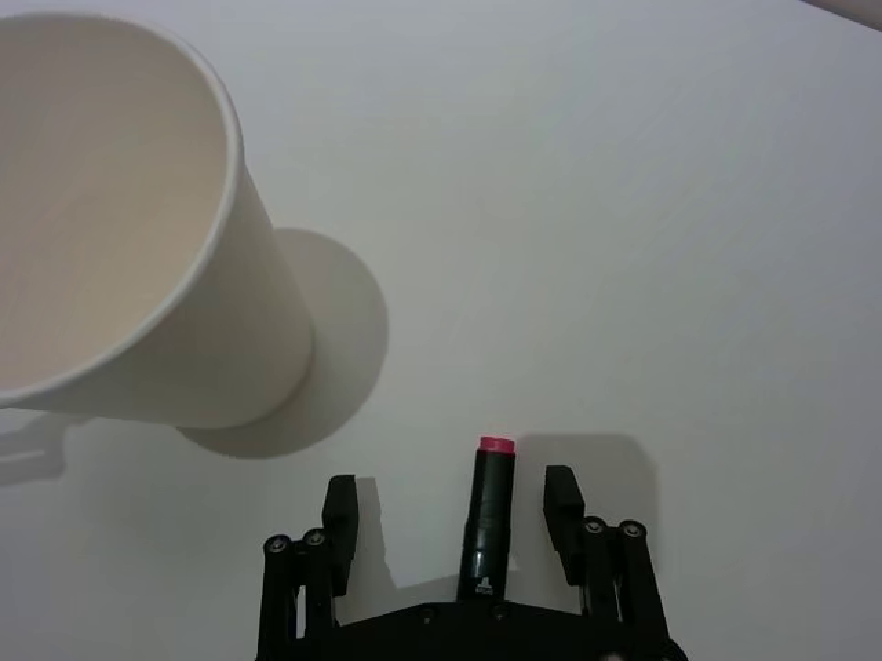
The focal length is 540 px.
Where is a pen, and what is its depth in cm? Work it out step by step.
Location: (489, 518)
Edges: (468, 518), (510, 522)
Apparent size = sqrt((510 - 468)**2 + (522 - 518)**2) = 42 px
Real size ~ 1.4 cm
Distance from the camera = focal length * real size / apparent size = 540 * 1.4 / 42 = 18.0 cm
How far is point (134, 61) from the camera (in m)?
0.13
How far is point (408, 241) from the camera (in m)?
0.23
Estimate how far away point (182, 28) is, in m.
0.27
